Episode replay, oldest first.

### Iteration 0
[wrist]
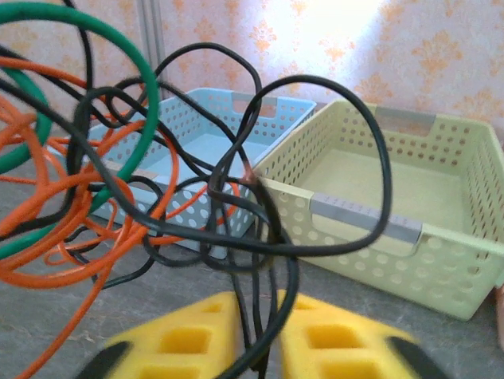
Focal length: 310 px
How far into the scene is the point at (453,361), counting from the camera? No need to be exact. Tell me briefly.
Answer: Somewhere near 0.21m.

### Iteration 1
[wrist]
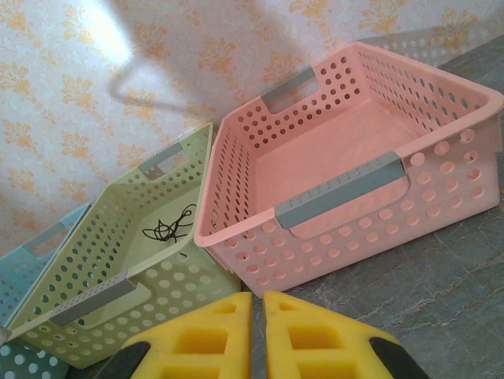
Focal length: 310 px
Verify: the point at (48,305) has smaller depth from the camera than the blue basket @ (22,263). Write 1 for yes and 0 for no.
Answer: 1
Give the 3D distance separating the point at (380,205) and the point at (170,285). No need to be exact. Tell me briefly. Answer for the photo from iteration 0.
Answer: That's roughly 0.26m.
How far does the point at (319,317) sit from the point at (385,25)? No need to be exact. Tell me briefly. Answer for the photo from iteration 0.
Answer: The distance is about 0.48m.
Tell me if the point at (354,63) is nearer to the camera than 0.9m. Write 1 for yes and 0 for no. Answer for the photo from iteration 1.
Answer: 1
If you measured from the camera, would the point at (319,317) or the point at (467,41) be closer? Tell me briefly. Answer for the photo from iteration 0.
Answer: The point at (319,317) is closest.
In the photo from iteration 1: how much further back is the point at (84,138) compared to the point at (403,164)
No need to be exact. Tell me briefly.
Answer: 0.34m.
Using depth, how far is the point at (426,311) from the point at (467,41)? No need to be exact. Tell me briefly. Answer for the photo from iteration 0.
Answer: I get 0.34m.
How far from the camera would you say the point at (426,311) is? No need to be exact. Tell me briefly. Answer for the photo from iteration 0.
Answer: Looks like 0.25m.
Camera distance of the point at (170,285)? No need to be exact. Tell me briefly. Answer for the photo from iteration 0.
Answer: That's 0.27m.
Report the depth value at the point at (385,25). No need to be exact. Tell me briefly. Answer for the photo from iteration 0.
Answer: Maybe 0.43m.
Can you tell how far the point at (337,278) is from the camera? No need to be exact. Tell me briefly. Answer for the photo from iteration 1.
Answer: Roughly 0.24m from the viewpoint.
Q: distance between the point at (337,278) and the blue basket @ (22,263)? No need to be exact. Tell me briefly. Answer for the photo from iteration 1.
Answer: Roughly 0.52m in a straight line.
